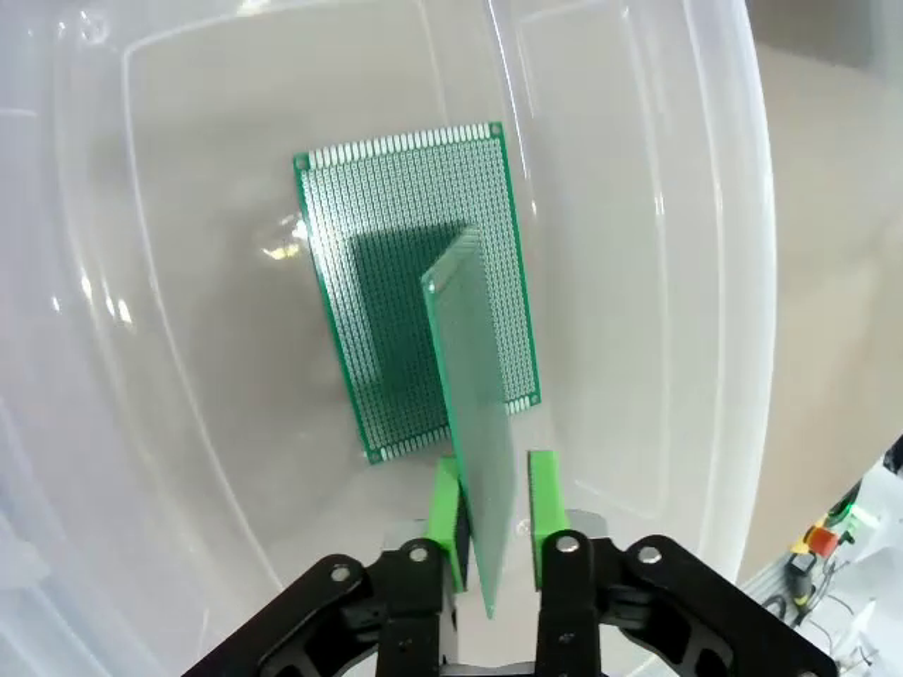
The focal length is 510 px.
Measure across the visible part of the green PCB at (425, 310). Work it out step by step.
Actual size ≈ 12.2 cm
Opposite edges: (396, 135), (446, 436)
Apparent size = sqrt((446 - 396)^2 + (436 - 135)^2) = 305 px
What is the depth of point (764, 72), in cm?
24.1
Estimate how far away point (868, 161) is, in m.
0.310
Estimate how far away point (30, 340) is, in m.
0.142
